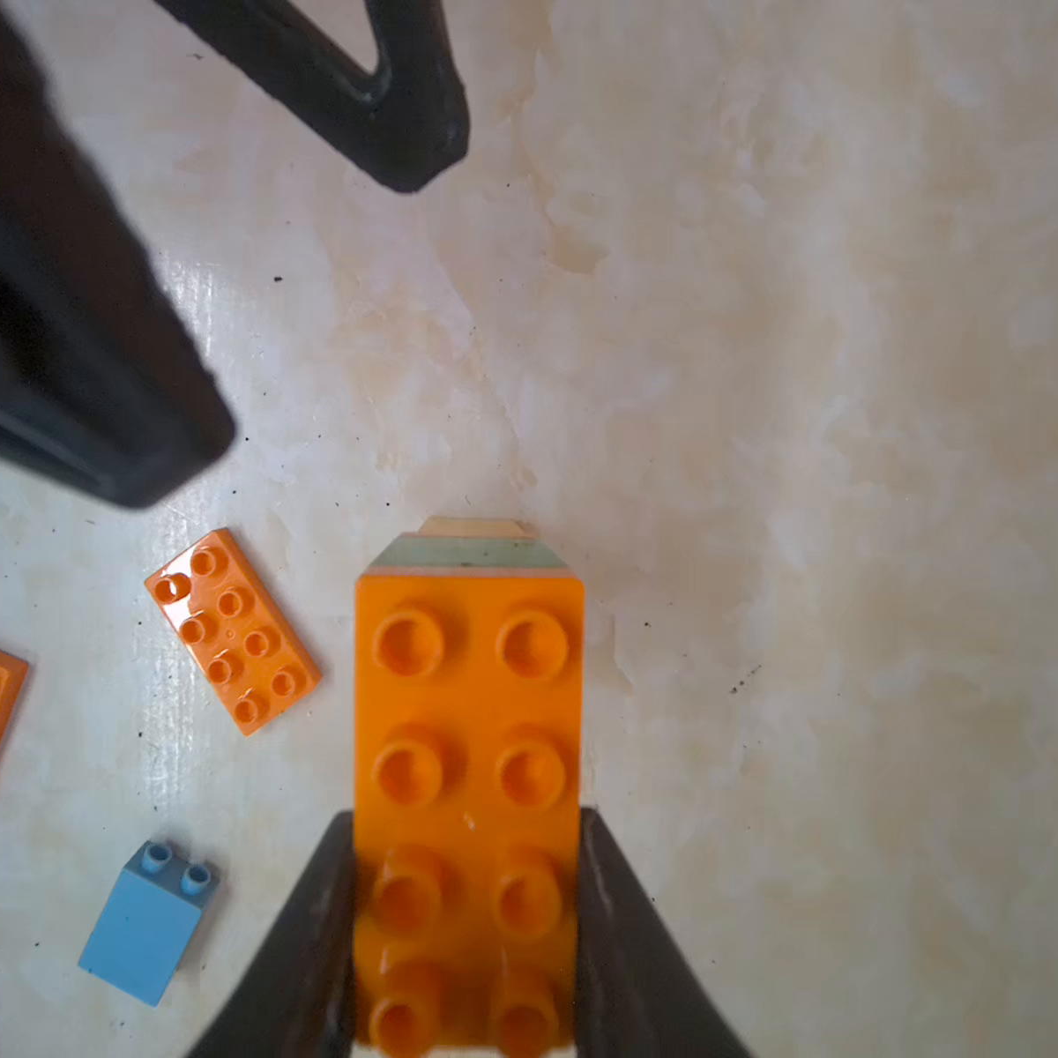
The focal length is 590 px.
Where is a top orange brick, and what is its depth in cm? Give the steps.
Pixel: (216, 604)
Endpoints: (183, 552), (286, 709)
Apparent size = √((286 - 183)² + (709 - 552)²) = 188 px
Real size ≈ 6.4 cm
Depth = focal length × real size / apparent size = 590 × 6.4 / 188 = 20.1 cm
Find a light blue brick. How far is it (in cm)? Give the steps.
Pixel: (163, 890)
Endpoints: (108, 900), (188, 940)
Apparent size = √((188 - 108)² + (940 - 900)²) = 89 px
Real size ≈ 3.2 cm
Depth = focal length × real size / apparent size = 590 × 3.2 / 89 = 21.2 cm
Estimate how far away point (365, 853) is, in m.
0.08
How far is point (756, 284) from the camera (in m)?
0.21
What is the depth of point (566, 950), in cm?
7.6
